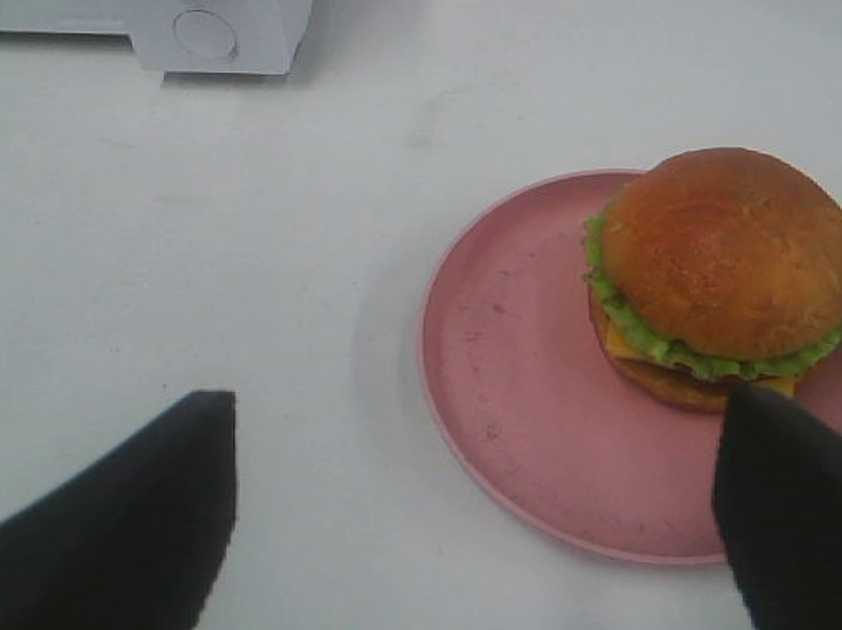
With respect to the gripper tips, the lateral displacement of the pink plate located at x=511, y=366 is 2.1 cm to the right.
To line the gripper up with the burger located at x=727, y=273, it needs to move 10.1 cm to the right.
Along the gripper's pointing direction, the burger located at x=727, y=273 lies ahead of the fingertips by 19.3 cm.
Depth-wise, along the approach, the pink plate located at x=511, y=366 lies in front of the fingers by 24.5 cm.
